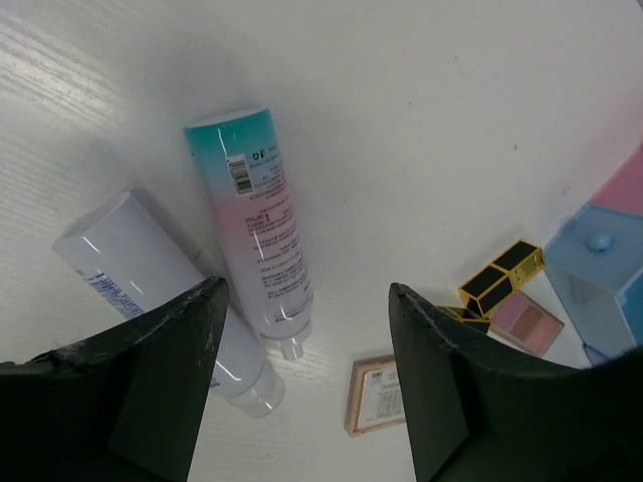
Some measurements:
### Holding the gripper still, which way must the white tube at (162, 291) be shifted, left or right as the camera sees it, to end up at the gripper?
Right.

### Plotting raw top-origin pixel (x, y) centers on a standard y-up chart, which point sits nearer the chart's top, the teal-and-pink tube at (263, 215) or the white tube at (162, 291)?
The white tube.

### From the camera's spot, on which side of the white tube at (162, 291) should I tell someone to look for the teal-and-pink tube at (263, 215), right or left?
Right.

